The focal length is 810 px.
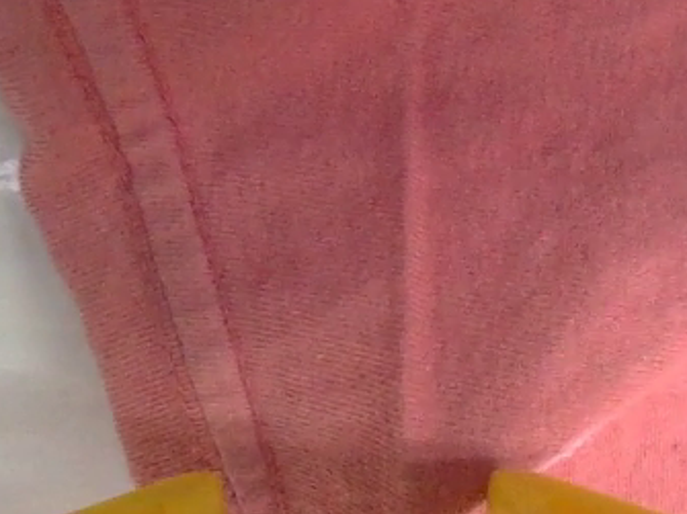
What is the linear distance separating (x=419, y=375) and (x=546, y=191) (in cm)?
3.2

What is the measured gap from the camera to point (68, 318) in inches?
4.47

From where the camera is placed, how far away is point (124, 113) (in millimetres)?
94

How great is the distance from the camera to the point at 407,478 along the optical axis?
0.123 m

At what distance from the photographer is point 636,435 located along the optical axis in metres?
0.143

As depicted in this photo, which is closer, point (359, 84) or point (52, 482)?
point (359, 84)

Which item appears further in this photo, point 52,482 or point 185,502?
point 52,482

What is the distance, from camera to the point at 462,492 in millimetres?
127

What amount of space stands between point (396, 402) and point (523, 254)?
2.8 cm

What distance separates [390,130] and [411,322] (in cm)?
2.8

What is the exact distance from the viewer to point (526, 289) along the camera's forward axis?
0.378 ft

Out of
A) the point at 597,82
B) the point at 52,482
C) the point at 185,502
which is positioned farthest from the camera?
the point at 52,482

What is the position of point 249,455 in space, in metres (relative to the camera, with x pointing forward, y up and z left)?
(0.117, -0.028, 0.014)

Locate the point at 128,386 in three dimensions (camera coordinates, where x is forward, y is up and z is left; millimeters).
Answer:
(111, -17, 29)

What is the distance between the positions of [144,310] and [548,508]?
56mm

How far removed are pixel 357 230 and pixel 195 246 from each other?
21 mm

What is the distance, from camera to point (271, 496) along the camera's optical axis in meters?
0.121

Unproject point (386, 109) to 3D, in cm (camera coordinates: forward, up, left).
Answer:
(10.2, 1.9, -0.5)

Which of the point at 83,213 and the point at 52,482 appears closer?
the point at 83,213

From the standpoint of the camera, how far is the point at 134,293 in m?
0.105

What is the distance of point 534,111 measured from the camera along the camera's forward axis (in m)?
0.106

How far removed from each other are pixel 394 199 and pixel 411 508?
0.163 ft

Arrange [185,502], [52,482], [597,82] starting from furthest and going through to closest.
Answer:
1. [52,482]
2. [597,82]
3. [185,502]
